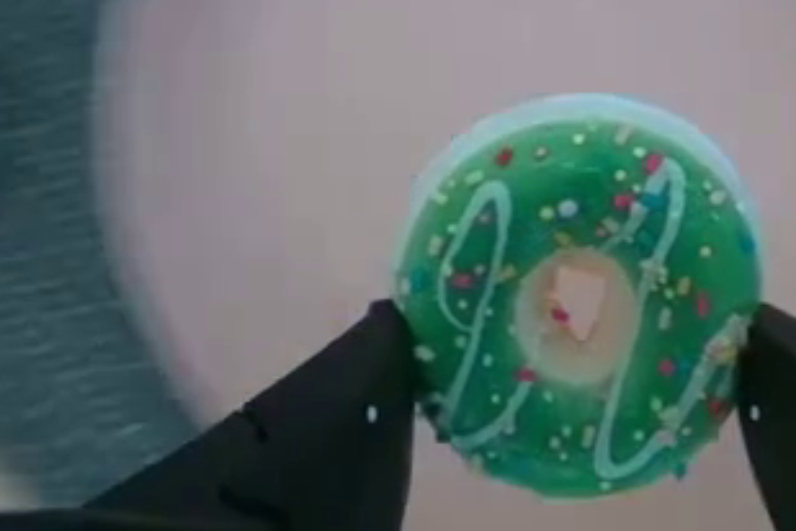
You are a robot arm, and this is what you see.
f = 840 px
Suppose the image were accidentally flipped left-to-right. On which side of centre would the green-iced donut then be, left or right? Left.
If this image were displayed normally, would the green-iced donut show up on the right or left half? Right.
